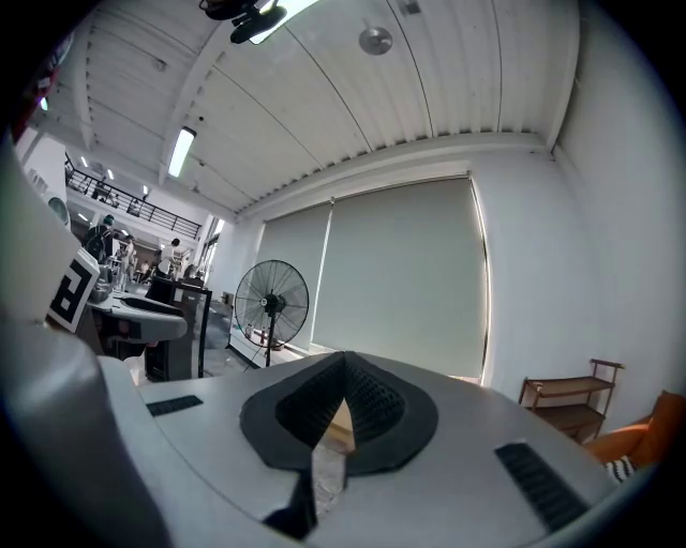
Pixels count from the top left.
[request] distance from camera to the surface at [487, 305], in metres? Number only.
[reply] 1.060
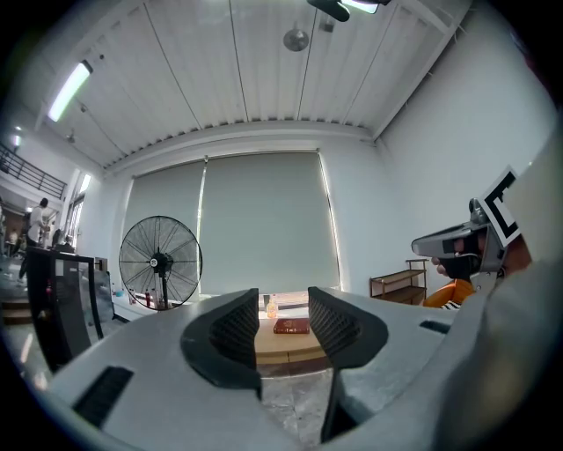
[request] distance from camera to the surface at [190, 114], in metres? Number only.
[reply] 1.289
